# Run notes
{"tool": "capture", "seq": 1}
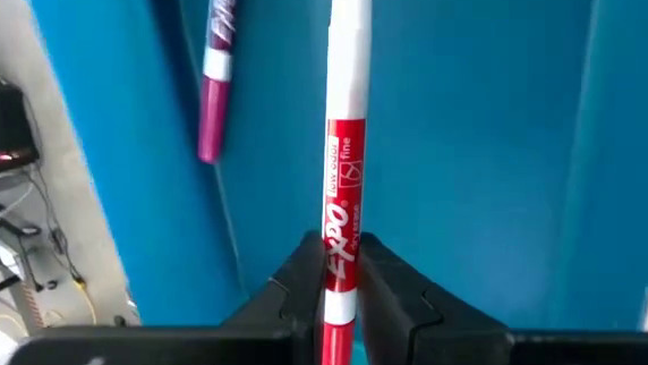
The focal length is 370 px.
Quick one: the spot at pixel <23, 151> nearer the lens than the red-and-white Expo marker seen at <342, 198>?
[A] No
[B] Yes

A

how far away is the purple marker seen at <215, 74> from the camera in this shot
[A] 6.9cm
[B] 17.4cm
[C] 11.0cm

B

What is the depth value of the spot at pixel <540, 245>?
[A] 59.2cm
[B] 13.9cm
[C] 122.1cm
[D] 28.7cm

B

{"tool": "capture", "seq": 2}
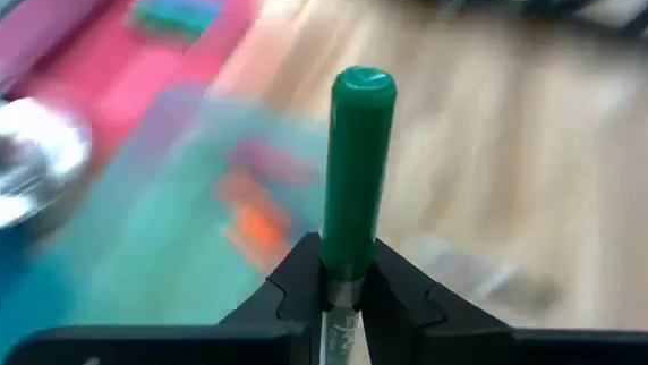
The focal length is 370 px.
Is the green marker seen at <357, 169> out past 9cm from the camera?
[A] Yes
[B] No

B

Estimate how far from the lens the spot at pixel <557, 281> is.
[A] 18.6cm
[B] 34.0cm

B

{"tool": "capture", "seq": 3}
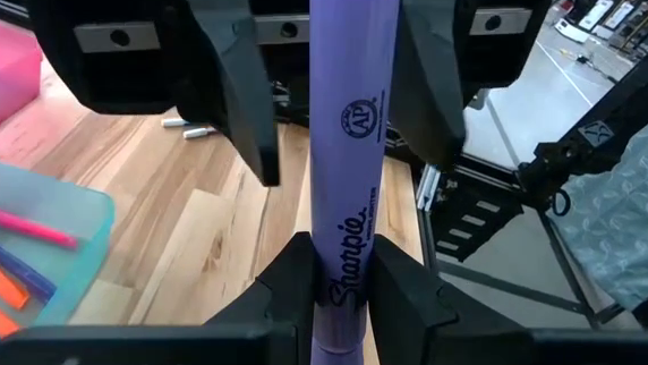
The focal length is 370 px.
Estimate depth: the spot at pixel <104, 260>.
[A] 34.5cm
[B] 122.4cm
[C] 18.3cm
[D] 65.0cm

A

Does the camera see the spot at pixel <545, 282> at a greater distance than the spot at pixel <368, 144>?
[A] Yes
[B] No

A

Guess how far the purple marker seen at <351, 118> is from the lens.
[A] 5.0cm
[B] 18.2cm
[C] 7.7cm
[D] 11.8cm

C

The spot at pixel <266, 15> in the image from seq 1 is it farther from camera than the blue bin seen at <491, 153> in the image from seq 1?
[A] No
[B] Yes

B

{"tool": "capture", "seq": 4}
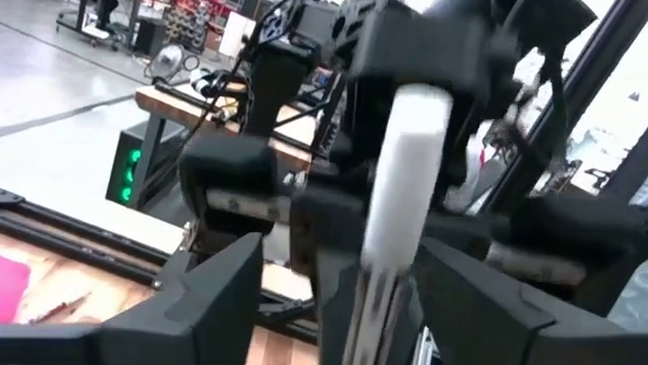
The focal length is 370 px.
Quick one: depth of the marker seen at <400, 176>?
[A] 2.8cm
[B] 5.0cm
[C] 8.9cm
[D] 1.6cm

C

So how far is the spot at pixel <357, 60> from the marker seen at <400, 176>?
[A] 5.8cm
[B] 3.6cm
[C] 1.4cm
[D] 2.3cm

A

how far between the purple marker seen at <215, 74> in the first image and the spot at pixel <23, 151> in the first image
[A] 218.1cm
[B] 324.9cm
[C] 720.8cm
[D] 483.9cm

A

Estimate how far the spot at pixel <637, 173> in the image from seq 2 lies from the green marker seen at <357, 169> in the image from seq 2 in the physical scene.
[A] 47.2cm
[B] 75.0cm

A

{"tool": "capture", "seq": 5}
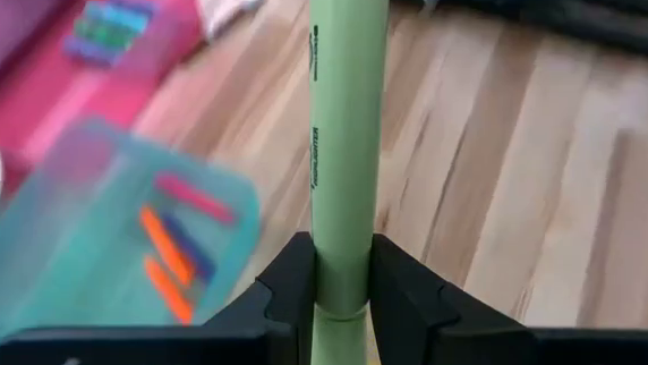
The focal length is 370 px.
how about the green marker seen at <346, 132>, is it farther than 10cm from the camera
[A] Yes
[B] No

B

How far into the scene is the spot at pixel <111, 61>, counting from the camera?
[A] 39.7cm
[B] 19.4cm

A

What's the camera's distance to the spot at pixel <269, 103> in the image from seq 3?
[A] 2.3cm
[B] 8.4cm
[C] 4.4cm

B

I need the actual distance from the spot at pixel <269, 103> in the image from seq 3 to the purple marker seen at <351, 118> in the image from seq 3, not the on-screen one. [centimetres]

2.0cm

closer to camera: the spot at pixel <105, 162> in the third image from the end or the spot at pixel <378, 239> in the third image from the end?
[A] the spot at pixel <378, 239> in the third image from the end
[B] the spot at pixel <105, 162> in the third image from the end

A

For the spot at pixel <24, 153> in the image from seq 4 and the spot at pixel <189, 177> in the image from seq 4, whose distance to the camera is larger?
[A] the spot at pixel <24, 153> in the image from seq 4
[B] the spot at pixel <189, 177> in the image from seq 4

A

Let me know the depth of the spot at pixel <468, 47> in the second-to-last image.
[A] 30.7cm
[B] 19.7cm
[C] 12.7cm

C

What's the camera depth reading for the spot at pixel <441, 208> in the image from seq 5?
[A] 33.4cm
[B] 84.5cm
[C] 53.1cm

A

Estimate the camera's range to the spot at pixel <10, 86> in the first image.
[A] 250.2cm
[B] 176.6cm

B

